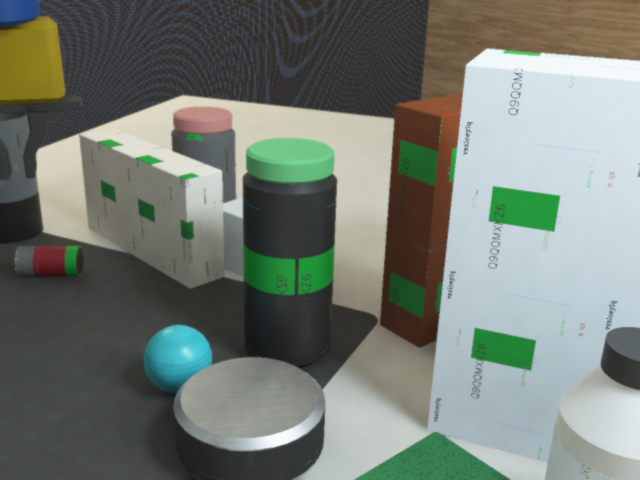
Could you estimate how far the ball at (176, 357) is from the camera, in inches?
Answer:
17.5
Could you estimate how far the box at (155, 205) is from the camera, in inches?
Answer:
23.9
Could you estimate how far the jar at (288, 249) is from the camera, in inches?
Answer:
17.9
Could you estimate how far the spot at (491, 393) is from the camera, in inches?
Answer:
16.3
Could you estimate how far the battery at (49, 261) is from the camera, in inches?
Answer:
23.6
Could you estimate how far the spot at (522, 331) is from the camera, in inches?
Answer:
15.5
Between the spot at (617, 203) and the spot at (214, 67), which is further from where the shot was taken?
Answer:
spot at (214, 67)
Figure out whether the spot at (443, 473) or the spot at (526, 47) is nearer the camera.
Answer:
spot at (443, 473)
